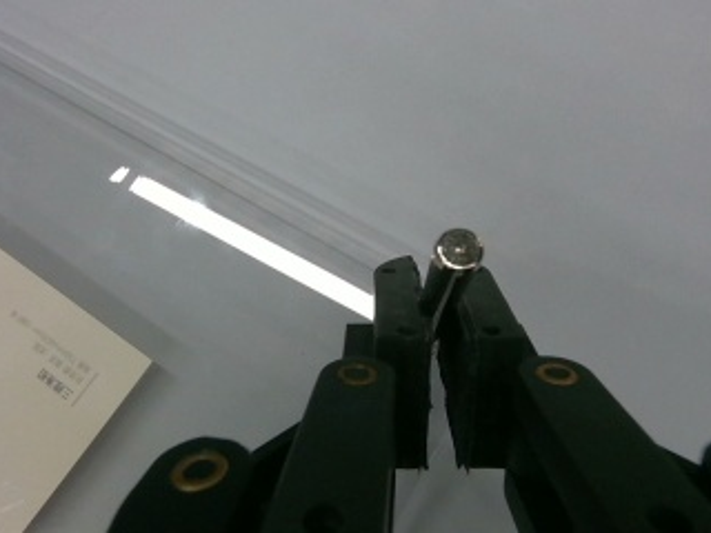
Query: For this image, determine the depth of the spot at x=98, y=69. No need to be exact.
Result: Approximately 17 cm
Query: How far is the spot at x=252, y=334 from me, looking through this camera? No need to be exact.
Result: Approximately 13 cm
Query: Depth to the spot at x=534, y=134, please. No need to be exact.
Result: Approximately 15 cm
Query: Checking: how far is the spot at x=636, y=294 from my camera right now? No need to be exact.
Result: Approximately 13 cm
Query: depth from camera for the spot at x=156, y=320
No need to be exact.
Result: Approximately 14 cm
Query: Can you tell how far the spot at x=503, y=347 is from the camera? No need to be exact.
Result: Approximately 7 cm
